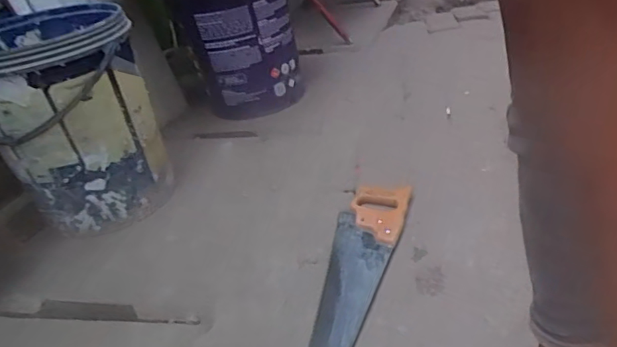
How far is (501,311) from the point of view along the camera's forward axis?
72.5 cm

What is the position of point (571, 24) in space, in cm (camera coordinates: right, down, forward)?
(12.9, -7.4, 24.9)

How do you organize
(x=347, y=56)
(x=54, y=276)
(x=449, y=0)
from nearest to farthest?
1. (x=54, y=276)
2. (x=347, y=56)
3. (x=449, y=0)

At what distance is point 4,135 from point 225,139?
48.3 centimetres

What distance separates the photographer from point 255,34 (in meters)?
1.295

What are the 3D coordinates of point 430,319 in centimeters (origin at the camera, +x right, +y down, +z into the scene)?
(17.7, 21.3, 74.7)

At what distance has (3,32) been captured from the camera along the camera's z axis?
1.096 metres

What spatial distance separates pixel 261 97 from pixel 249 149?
0.167 meters

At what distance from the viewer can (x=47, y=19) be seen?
110.1 centimetres

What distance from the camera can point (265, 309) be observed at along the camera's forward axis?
0.803 meters

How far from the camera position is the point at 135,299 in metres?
0.873

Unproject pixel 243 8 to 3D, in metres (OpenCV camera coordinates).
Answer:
(-0.145, -0.379, 1.255)

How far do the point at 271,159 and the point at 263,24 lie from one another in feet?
1.087

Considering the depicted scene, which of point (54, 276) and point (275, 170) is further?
point (275, 170)

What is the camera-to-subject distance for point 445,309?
29.93 inches

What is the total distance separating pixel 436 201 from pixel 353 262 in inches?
8.70

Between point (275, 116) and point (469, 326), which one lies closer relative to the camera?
point (469, 326)

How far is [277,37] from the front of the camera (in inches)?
52.75

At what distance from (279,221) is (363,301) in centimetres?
28.3

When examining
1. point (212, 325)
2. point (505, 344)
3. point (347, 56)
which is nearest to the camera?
point (505, 344)

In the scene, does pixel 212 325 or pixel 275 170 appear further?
pixel 275 170

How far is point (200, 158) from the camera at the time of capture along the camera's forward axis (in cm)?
127.7

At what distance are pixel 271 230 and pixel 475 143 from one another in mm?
486
